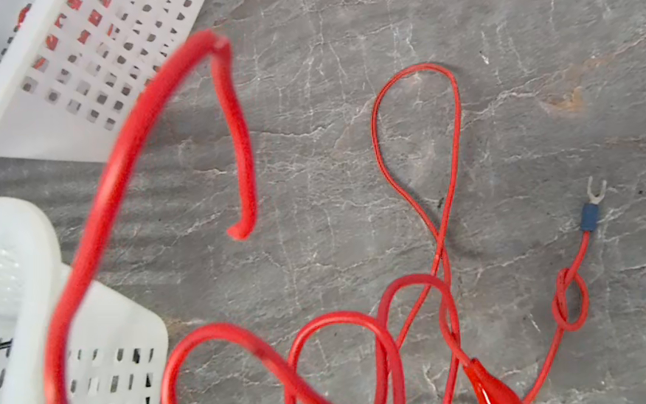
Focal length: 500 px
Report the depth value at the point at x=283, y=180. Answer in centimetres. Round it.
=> 29
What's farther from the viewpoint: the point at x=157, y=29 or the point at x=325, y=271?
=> point at x=157, y=29
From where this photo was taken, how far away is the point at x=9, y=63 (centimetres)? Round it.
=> 24
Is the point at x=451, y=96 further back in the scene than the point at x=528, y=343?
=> Yep.
